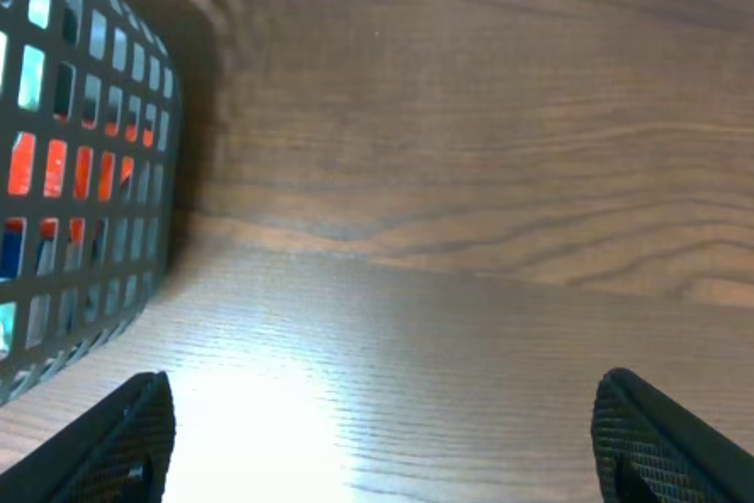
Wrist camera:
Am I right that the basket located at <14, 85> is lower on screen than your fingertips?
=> No.
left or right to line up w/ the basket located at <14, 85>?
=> For the basket located at <14, 85>, it's left.
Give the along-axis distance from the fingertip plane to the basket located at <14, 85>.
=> 0.142 meters forward.
